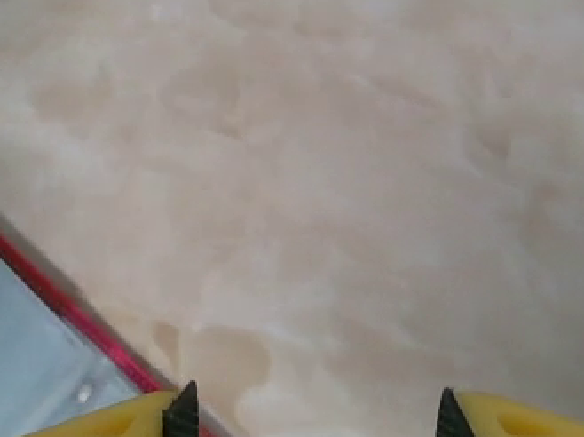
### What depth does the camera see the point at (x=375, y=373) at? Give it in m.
The distance between the lens and the point at (x=375, y=373) is 0.198 m.

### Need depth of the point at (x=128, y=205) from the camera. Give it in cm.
Relative to the camera, the point at (x=128, y=205) sits at a depth of 23.4 cm.

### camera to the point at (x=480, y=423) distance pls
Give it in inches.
The camera is separated from the point at (x=480, y=423) by 3.1 in.

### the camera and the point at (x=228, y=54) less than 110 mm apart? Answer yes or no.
No.

